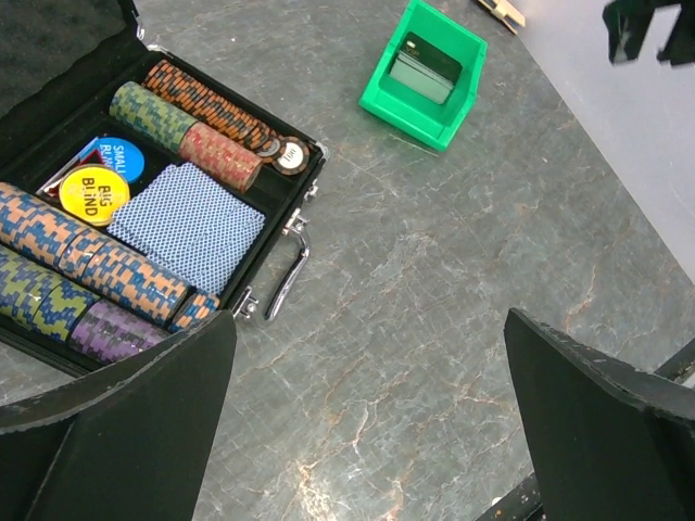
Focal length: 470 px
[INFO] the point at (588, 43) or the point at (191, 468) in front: point at (191, 468)
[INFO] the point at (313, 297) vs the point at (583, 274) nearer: point at (313, 297)
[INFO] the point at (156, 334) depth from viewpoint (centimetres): 34.3
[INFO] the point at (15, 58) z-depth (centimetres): 37.5
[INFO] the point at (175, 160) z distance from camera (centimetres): 43.5
